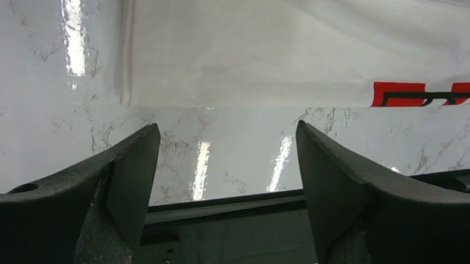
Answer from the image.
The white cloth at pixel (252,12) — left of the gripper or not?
No.
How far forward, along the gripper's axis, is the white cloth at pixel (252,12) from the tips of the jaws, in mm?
Something like 108 millimeters.
